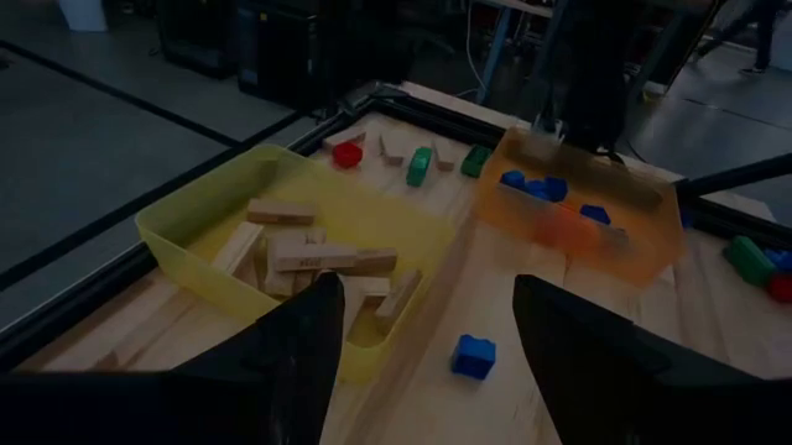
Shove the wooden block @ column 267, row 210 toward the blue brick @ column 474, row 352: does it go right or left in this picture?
Right
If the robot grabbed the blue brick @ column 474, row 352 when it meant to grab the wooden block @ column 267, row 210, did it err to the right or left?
Right
